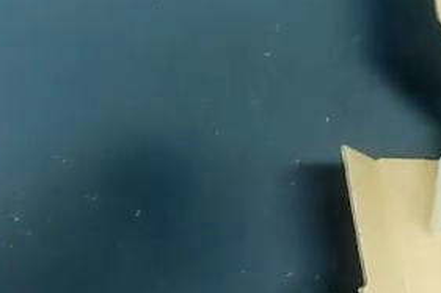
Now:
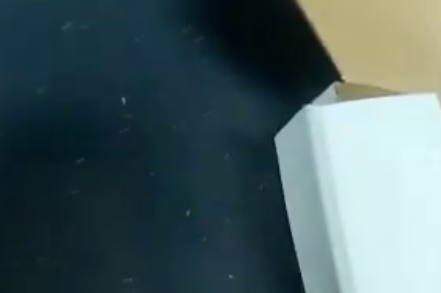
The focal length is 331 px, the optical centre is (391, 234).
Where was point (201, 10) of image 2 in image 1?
[371, 53]
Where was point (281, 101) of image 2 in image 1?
[437, 130]
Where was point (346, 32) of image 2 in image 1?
out of view
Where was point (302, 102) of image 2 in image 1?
out of view
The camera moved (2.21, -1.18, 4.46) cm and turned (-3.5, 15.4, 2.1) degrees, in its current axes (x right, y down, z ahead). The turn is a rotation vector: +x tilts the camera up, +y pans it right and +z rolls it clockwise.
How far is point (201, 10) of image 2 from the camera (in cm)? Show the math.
In image 1: (371, 53)
Lens distortion: too large to triangulate
Depth by eye ≈ 9.1 cm
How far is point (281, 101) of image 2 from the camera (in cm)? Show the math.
In image 1: (437, 130)
Lens distortion: too large to triangulate
Depth by eye ≈ 12.4 cm
